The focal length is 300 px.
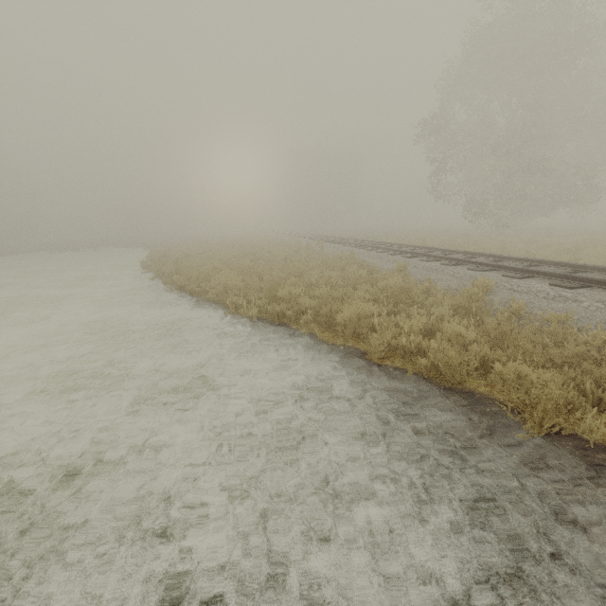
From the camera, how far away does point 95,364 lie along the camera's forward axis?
622 centimetres

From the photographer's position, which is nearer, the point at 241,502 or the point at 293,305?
the point at 241,502

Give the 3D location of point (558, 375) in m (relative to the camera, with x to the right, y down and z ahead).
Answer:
(3.29, 0.93, 3.91)

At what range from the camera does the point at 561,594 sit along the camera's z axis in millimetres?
2025

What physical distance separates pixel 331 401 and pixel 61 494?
3223 mm

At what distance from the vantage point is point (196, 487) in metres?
3.14

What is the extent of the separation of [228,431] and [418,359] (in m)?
3.01

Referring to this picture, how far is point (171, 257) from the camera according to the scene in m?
20.4

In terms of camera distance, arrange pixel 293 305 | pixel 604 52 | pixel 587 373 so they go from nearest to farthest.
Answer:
pixel 587 373 < pixel 293 305 < pixel 604 52

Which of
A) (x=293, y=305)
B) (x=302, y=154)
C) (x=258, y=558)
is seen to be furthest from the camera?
(x=302, y=154)

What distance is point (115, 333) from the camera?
784 centimetres

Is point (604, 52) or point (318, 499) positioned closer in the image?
point (318, 499)

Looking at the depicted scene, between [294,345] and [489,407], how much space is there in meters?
3.47

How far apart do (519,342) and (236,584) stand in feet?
13.9

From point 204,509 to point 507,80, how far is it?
30.5 m

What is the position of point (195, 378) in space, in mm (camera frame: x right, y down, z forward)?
(-1875, 1313, 5285)

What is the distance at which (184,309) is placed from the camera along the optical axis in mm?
9305

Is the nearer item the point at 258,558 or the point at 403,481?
the point at 258,558

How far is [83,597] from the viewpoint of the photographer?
2279mm

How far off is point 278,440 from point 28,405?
4.34 metres

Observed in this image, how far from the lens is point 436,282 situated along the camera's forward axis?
27.8 feet

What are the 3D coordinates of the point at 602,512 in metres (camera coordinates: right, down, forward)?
(2.47, 1.73, 2.50)
